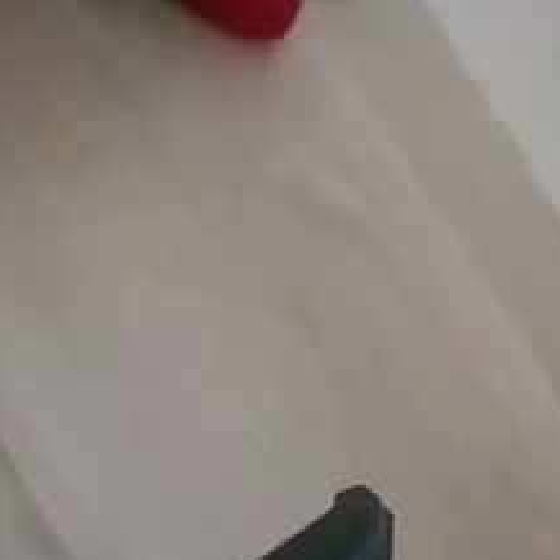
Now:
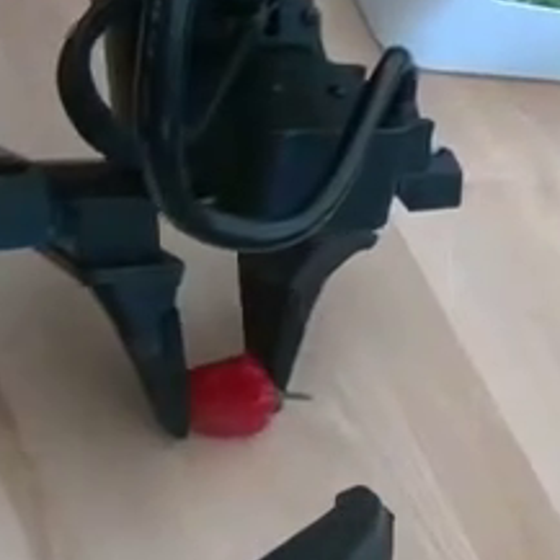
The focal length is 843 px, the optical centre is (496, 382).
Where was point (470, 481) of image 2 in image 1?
[509, 260]
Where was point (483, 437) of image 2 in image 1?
[516, 203]
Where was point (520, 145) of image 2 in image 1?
out of view
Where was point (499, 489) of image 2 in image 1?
[543, 270]
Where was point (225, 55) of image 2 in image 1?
out of view
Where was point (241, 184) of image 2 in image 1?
out of view
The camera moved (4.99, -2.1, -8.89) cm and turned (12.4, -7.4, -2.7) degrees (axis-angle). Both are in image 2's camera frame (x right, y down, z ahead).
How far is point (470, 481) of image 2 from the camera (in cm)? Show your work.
Same point in image 1: (509, 260)
Lens distortion: small
Without the rotation = (509, 260) rotated by (-12.4, 7.4, 2.7) degrees = (620, 447)
Disparity in x = 620 − 470 = 150 px
Pixels from centre = 620 − 496 = 124 px
Depth = (focal length × move right − pixels from centre × move ahead) ÷ disparity = (843 × 4.99 − 124 × (-8.89)) ÷ 150 = (4206.57 − (-1102.36)) ÷ 150 = 5308.93 ÷ 150 = 35.4 cm
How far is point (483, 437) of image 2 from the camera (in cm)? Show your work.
Same point in image 1: (516, 203)
Lens distortion: small
Without the rotation = (516, 203) rotated by (-12.4, 7.4, 2.7) degrees = (629, 391)
Disparity in x = 629 − 483 = 146 px
Pixels from centre = 629 − 496 = 133 px
Depth = (focal length × move right − pixels from centre × move ahead) ÷ disparity = (843 × 4.99 − 133 × (-8.89)) ÷ 146 = (4206.57 − (-1182.37)) ÷ 146 = 5388.94 ÷ 146 = 36.9 cm
